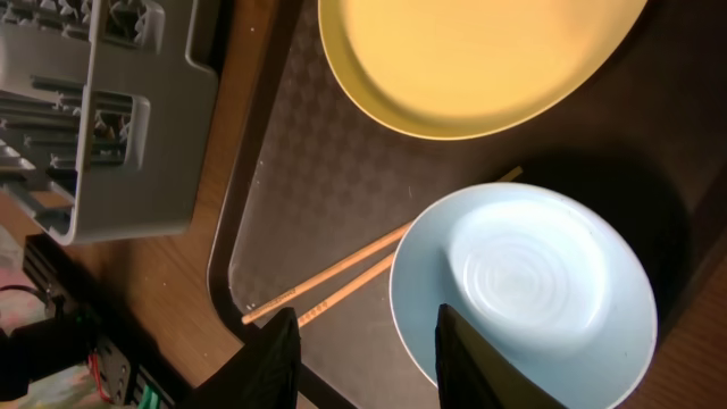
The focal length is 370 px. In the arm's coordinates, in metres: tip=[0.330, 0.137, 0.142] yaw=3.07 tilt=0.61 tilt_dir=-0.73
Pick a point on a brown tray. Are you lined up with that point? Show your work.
Brown tray: at (336, 177)
Going straight down, the gripper lands at: (478, 247)
Gap right in the picture ≈ -0.105 m
Gap up in the picture ≈ 0.041 m
Picture right, in the arm's axes = (cos(yaw), sin(yaw)) = (cos(3.07), sin(3.07)) = (-0.997, 0.072)
Picture up, in the arm's axes = (-sin(yaw), cos(yaw)) = (-0.072, -0.997)
Move = gap right * picture right + gap up * picture up = -0.105 * (-0.997, 0.072) + 0.041 * (-0.072, -0.997) = (0.102, -0.048) m
New position = tip + move = (0.330, 0.137) + (0.102, -0.048) = (0.432, 0.089) m
Distance to move = sqrt(0.102^2 + (-0.048)^2) = 0.113 m
Lined up (within 0.02 m)? 0.113 >= 0.02, so no
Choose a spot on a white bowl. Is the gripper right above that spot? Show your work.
White bowl: at (511, 255)
Going straight down, the gripper lands at: (478, 247)
Gap right in the picture ≈ 0.018 m
Gap up in the picture ≈ -0.003 m
Picture right, in the arm's axes = (cos(yaw), sin(yaw)) = (cos(3.07), sin(3.07)) = (-0.997, 0.072)
Picture up, in the arm's axes = (-sin(yaw), cos(yaw)) = (-0.072, -0.997)
Move = gap right * picture right + gap up * picture up = 0.018 * (-0.997, 0.072) + (-0.003) * (-0.072, -0.997) = (-0.018, 0.004) m
New position = tip + move = (0.330, 0.137) + (-0.018, 0.004) = (0.312, 0.141) m
Distance to move = sqrt((-0.018)^2 + 0.004^2) = 0.018 m
Lined up (within 0.02 m)? 0.018 < 0.02, so yes
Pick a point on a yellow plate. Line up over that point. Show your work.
Yellow plate: at (452, 67)
Going straight down, the gripper lands at: (478, 247)
Gap right in the picture ≈ -0.019 m
Gap up in the picture ≈ 0.109 m
Picture right, in the arm's axes = (cos(yaw), sin(yaw)) = (cos(3.07), sin(3.07)) = (-0.997, 0.072)
Picture up, in the arm's axes = (-sin(yaw), cos(yaw)) = (-0.072, -0.997)
Move = gap right * picture right + gap up * picture up = -0.019 * (-0.997, 0.072) + 0.109 * (-0.072, -0.997) = (0.011, -0.110) m
New position = tip + move = (0.330, 0.137) + (0.011, -0.110) = (0.341, 0.027) m
Distance to move = sqrt(0.011^2 + (-0.110)^2) = 0.111 m
Lined up already (within 0.02 m)? 0.111 >= 0.02, so no
